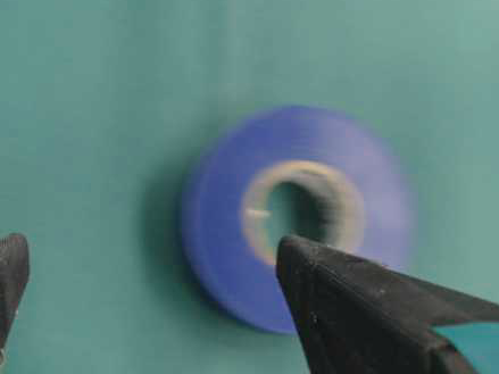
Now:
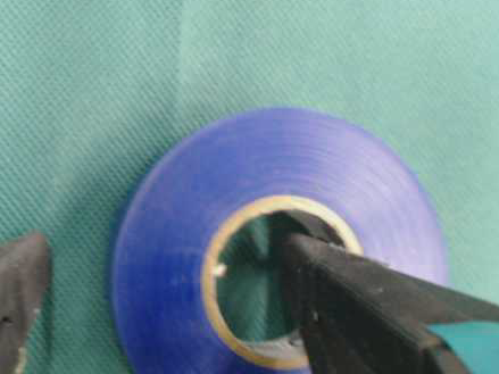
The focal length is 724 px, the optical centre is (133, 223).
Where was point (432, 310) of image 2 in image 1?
on the gripper
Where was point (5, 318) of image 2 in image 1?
on the gripper
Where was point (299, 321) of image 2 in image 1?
on the gripper
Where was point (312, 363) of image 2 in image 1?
on the gripper
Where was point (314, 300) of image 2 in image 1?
on the gripper
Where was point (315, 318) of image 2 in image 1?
on the gripper
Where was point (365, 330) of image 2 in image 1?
on the gripper
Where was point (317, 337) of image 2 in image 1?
on the gripper
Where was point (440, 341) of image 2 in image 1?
on the gripper
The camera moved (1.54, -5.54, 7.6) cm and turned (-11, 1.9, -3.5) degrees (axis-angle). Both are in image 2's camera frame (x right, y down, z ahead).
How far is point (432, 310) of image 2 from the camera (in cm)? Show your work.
In image 1: it moves with the camera, so can't triangulate
Depth: about 10.8 cm
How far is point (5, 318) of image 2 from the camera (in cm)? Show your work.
In image 1: it moves with the camera, so can't triangulate
Depth: about 14.4 cm
